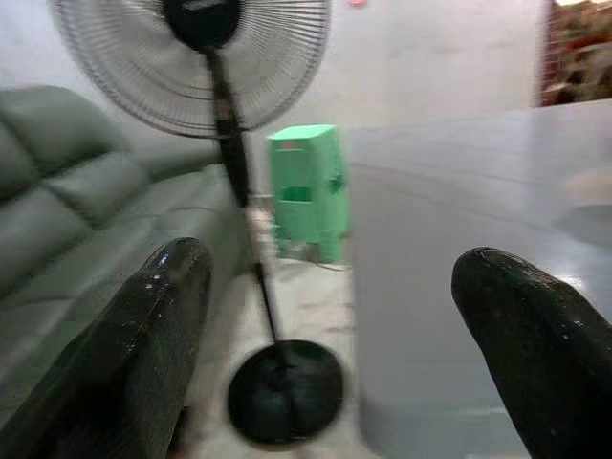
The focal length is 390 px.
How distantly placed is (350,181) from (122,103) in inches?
16.12

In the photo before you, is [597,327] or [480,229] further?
[480,229]

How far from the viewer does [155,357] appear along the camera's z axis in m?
0.067

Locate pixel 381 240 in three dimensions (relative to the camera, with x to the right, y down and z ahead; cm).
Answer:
(7.4, 1.1, 39.7)

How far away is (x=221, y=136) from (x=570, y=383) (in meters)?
0.769

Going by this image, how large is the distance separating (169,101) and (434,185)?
0.485 meters

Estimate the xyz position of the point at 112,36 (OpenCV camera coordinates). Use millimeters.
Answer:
(-305, -300, 599)

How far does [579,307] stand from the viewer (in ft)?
0.230

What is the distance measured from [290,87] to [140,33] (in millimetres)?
264

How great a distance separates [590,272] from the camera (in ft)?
0.982

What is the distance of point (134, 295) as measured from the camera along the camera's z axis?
0.239ft

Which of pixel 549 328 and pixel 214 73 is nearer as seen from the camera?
pixel 549 328

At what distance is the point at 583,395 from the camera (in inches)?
2.42

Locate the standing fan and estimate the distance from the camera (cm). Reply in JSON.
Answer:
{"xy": [206, 56], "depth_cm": 66.0}

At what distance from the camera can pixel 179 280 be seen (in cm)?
8.1

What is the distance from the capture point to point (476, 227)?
39.0 centimetres

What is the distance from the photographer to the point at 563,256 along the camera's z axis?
322 mm

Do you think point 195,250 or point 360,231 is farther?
point 360,231
